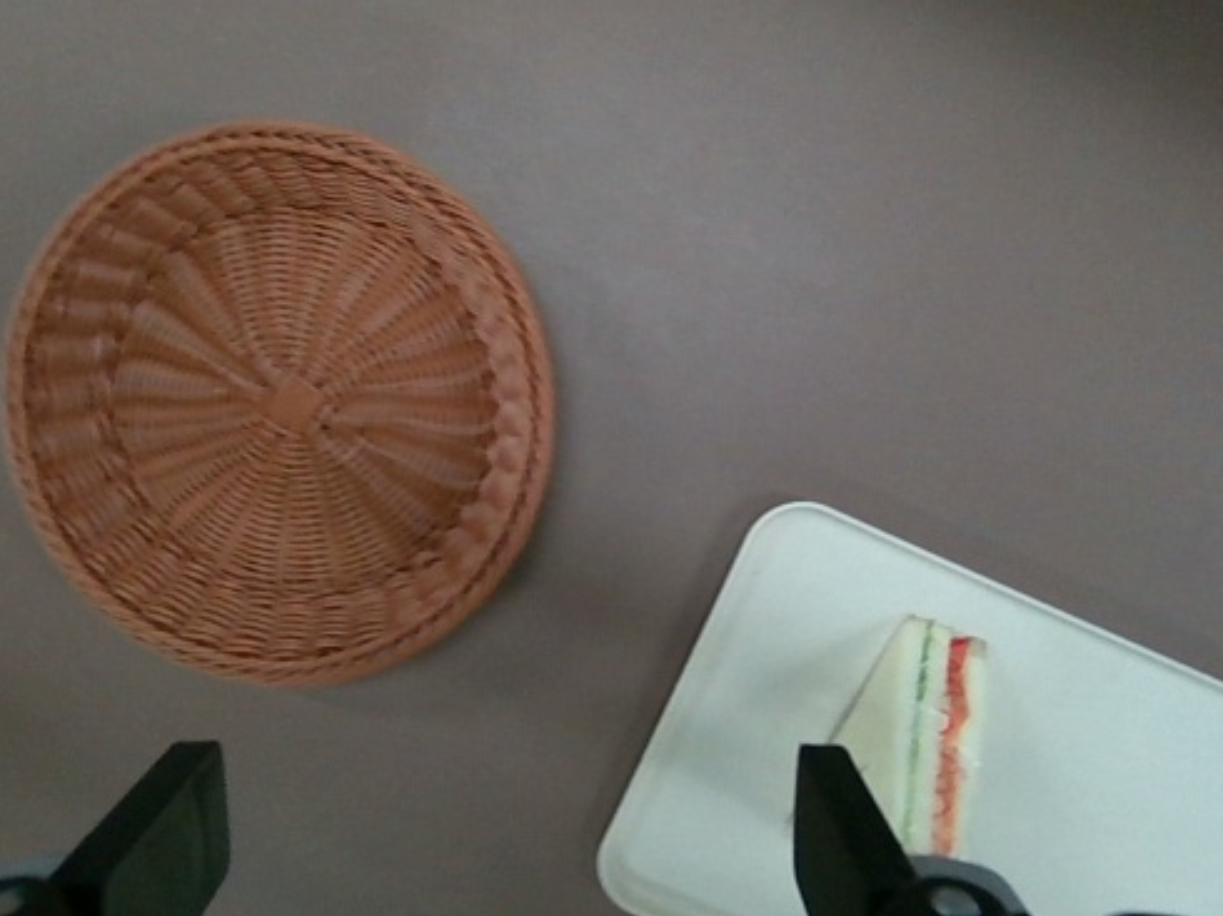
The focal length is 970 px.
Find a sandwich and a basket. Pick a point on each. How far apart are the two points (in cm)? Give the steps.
Sandwich: pixel (929, 695), depth ≈ 55.3 cm
Basket: pixel (285, 395), depth ≈ 54.3 cm
Gap across the image ≈ 40.4 cm
Depth gap = 55.3 − 54.3 = 1.0 cm
Distance = √(gap across the image² + depth gap²) = √(40.4² + 1.0²) = 40.4 cm
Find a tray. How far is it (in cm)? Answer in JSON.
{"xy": [1136, 772], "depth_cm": 55.5}
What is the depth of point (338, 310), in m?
0.537
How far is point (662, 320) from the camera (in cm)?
54.3
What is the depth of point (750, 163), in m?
0.534
